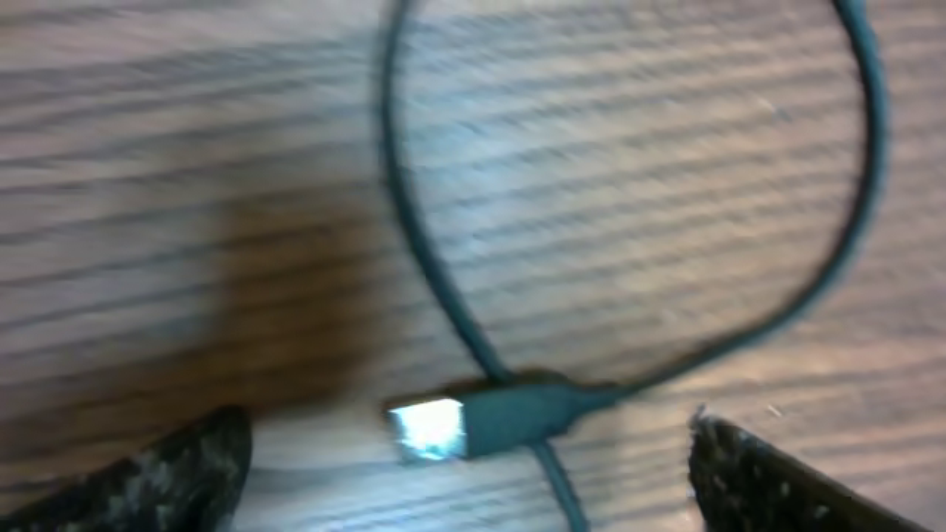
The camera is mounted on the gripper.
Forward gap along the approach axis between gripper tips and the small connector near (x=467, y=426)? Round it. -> Around 1 cm forward.
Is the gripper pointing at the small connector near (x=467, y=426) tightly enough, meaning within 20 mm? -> Yes
